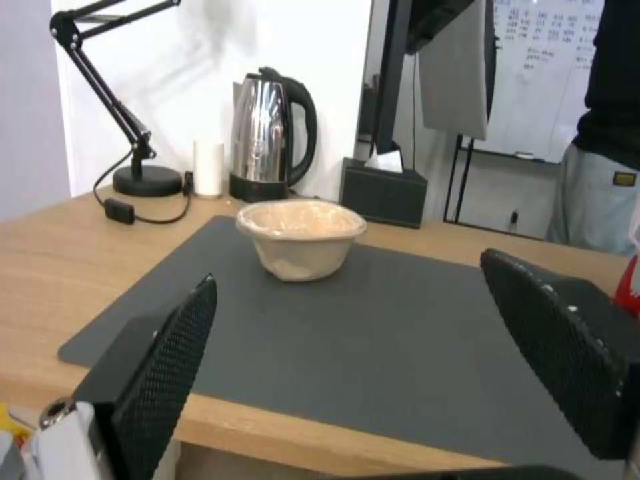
Input: Between pixel (331, 273) and the shallow beige bowl near (301, 239), which is at greater depth?
Output: Pixel (331, 273)
Input: Can you tell how far pixel (177, 358) is from the camera?
Output: About 92 millimeters
Input: How far is pixel (170, 113) from me, looking through this camera?
Output: About 908 millimeters
Input: I need the depth offset of pixel (505, 186) relative to pixel (551, 21), please.
Output: About 491 millimeters
Input: Please tell me whether pixel (457, 81) or pixel (181, 21) is farther from the camera.
Output: Pixel (457, 81)
